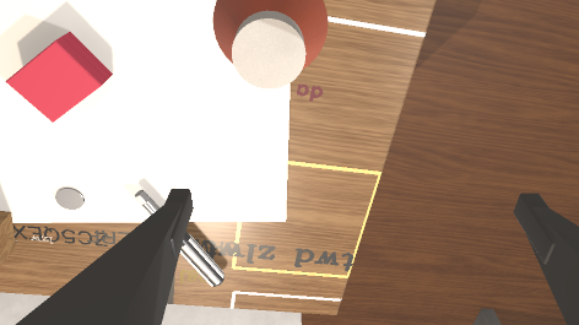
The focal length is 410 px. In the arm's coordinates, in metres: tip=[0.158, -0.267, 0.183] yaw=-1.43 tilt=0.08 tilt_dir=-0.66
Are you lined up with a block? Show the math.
Block: at (59, 76)
Where the gripper would land: (311, 30)
Offset right in the picture ≈ -0.182 m
Offset up in the picture ≈ -0.026 m
Picture right, in the arm's axes = (cos(yaw), sin(yaw)) = (cos(-1.43), sin(-1.43)) = (0.140, -0.990)
Picture up, in the arm's axes = (-sin(yaw), cos(yaw)) = (0.990, 0.140)
Move = offset right × picture right + offset up × picture up = -0.182 × (0.140, -0.990) + (-0.026) × (0.990, 0.140) = (-0.051, 0.177) m
Goal = tip + move = (0.158, -0.267) + (-0.051, 0.177) = (0.107, -0.090) m
Distance to move = √((-0.051)² + 0.177²) = 0.184 m
Lined up (within 0.02 m)? 0.184 ≥ 0.02, so no
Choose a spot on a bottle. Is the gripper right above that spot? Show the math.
Bottle: at (269, 31)
Where the gripper would land: (311, 30)
Offset right in the picture ≈ -0.029 m
Offset up in the picture ≈ 0.043 m
Picture right, in the arm's axes = (cos(yaw), sin(yaw)) = (cos(-1.43), sin(-1.43)) = (0.140, -0.990)
Picture up, in the arm's axes = (-sin(yaw), cos(yaw)) = (0.990, 0.140)
Move = offset right × picture right + offset up × picture up = -0.029 × (0.140, -0.990) + 0.043 × (0.990, 0.140) = (0.039, 0.035) m
Goal = tip + move = (0.158, -0.267) + (0.039, 0.035) = (0.197, -0.232) m
Distance to move = √(0.039² + 0.035²) = 0.052 m
Lined up (within 0.02 m)? 0.052 ≥ 0.02, so no
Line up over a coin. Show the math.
Coin: at (69, 198)
Where the gripper would land: (311, 30)
Offset right in the picture ≈ -0.216 m
Offset up in the picture ≈ -0.153 m
Picture right, in the arm's axes = (cos(yaw), sin(yaw)) = (cos(-1.43), sin(-1.43)) = (0.140, -0.990)
Picture up, in the arm's axes = (-sin(yaw), cos(yaw)) = (0.990, 0.140)
Move = offset right × picture right + offset up × picture up = -0.216 × (0.140, -0.990) + (-0.153) × (0.990, 0.140) = (-0.182, 0.192) m
Goal = tip + move = (0.158, -0.267) + (-0.182, 0.192) = (-0.024, -0.075) m
Distance to move = √((-0.182)² + 0.192²) = 0.265 m
Lined up already (within 0.02 m)? 0.265 ≥ 0.02, so no
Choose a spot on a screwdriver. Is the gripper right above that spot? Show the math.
Screwdriver: at (189, 248)
Where the gripper would land: (311, 30)
Offset right in the picture ≈ -0.112 m
Offset up in the picture ≈ -0.205 m
Picture right, in the arm's axes = (cos(yaw), sin(yaw)) = (cos(-1.43), sin(-1.43)) = (0.140, -0.990)
Picture up, in the arm's axes = (-sin(yaw), cos(yaw)) = (0.990, 0.140)
Move = offset right × picture right + offset up × picture up = -0.112 × (0.140, -0.990) + (-0.205) × (0.990, 0.140) = (-0.219, 0.082) m
Goal = tip + move = (0.158, -0.267) + (-0.219, 0.082) = (-0.061, -0.185) m
Distance to move = √((-0.219)² + 0.082²) = 0.234 m
Lined up (within 0.02 m)? 0.234 ≥ 0.02, so no
